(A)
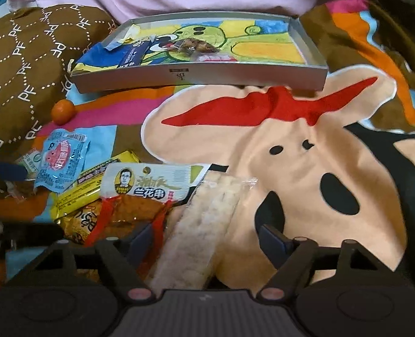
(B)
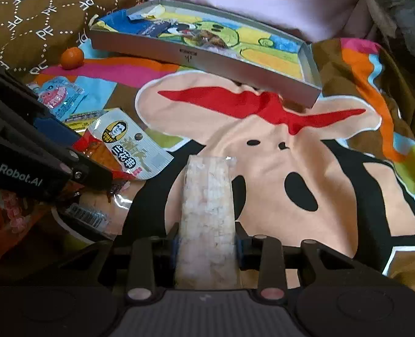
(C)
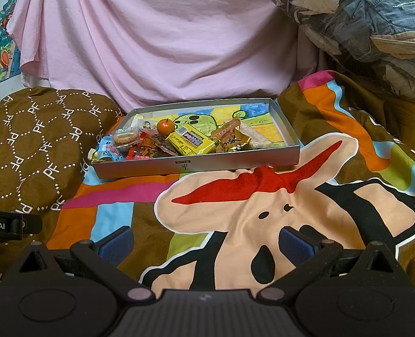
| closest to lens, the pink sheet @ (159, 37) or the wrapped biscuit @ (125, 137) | wrapped biscuit |
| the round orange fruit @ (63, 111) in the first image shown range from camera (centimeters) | 25.2 |
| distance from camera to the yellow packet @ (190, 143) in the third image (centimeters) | 38.2 |
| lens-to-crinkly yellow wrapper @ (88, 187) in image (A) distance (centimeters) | 19.7 |
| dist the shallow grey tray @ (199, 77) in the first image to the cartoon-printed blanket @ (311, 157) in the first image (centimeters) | 16.1 |
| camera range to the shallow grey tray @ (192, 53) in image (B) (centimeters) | 26.6 |
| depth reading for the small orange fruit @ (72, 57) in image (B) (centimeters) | 24.8 |
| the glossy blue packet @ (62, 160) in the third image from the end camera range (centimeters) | 21.8 |
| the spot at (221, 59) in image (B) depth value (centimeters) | 26.4 |
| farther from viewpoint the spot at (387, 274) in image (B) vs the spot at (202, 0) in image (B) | spot at (202, 0) in image (B) |
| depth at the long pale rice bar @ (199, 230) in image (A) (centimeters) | 15.1 |
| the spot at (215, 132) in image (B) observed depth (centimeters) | 25.5 |
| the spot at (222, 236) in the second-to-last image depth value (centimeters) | 11.6 |
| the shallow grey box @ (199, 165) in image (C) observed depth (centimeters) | 35.1 |
